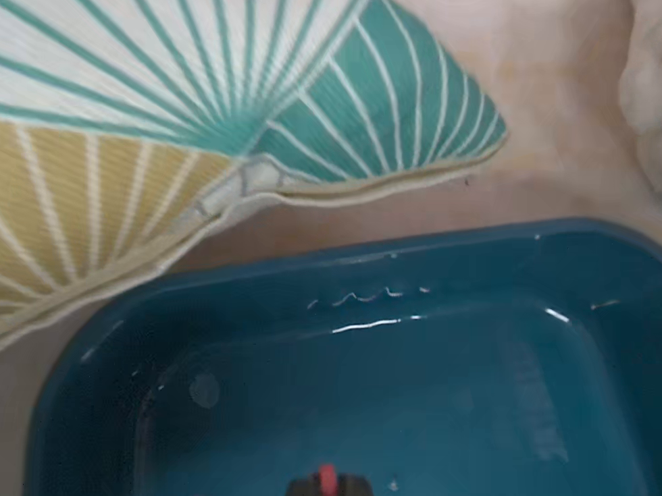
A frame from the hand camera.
**From where this photo was taken, how far away is point <209, 480>?**
approximately 19.2 cm

**Which is farther away in this picture, point <572, 291> or point <88, 103>?**
point <572, 291>

**Point <649, 68> vs point <321, 127>: is the first one nearer the camera? (yes/no)**
no

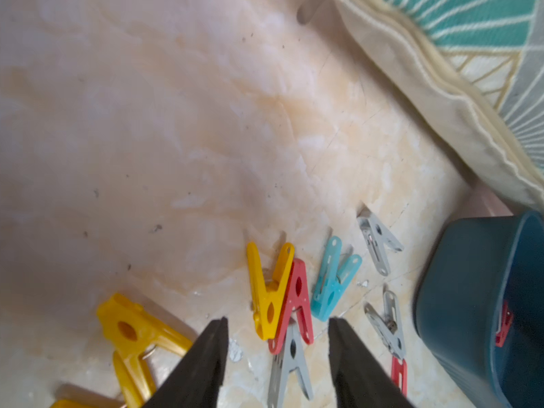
**From where this photo was taken, how far away is point <494, 88>?**
approximately 11.2 cm

**Which is farther away in this picture, point <436, 230> or point <522, 370>?**
point <522, 370>

**Point <129, 213> vs point <353, 91>: is the first one nearer the camera? (yes/no)**
yes

